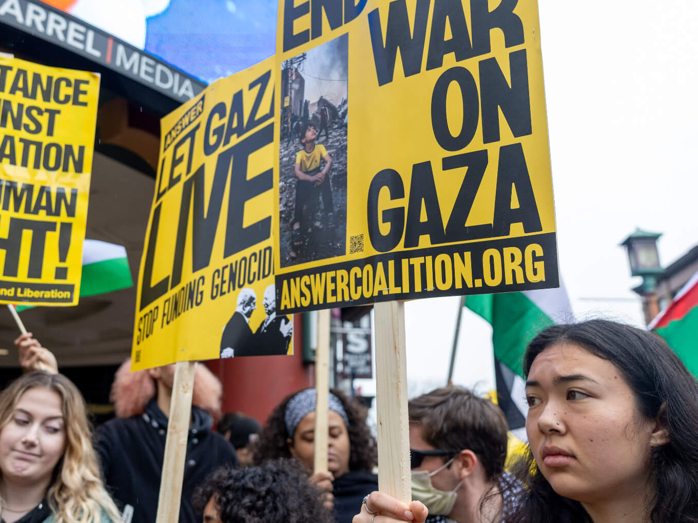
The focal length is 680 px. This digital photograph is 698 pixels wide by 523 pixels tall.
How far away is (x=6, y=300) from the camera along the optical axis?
93.4 inches

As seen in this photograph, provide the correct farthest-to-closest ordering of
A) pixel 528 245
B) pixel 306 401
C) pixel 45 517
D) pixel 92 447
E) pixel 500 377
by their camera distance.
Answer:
pixel 500 377, pixel 306 401, pixel 92 447, pixel 45 517, pixel 528 245

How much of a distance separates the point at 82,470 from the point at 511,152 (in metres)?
2.00

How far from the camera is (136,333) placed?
8.83ft

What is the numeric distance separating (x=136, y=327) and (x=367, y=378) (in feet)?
39.0

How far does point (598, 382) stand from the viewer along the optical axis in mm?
1460

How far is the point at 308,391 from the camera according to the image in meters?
3.55

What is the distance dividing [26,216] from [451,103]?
175 centimetres

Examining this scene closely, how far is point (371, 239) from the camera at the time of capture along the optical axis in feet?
5.24

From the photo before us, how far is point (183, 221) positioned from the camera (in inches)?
101

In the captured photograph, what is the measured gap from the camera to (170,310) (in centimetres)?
247

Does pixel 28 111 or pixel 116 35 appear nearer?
pixel 28 111

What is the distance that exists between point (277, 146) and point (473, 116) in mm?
604

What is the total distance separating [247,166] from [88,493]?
137 cm

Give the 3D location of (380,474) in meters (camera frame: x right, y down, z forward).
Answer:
(0.06, 0.44, 1.44)

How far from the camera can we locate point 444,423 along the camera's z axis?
270 cm

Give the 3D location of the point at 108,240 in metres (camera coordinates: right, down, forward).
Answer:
(-2.86, -0.25, 7.81)

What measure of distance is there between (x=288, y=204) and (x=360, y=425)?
2.13m

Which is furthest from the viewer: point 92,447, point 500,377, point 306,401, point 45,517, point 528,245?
point 500,377

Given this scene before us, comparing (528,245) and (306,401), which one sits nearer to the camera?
(528,245)

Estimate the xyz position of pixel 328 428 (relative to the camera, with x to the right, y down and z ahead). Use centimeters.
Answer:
(-10, 77, 316)

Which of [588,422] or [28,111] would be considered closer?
[588,422]

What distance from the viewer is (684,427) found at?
58.2 inches
